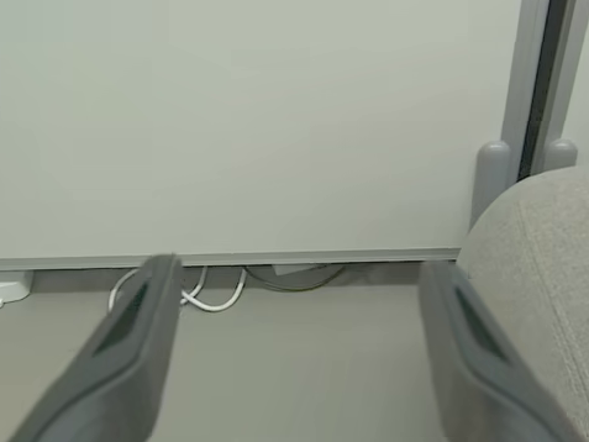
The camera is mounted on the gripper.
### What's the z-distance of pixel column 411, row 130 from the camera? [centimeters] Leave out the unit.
73

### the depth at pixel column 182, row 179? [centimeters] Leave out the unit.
78

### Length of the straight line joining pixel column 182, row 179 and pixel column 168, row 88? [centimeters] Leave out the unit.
12

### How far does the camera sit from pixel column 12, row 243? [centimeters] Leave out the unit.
84

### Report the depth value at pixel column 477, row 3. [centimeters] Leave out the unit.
64

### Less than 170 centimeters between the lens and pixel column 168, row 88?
Yes.

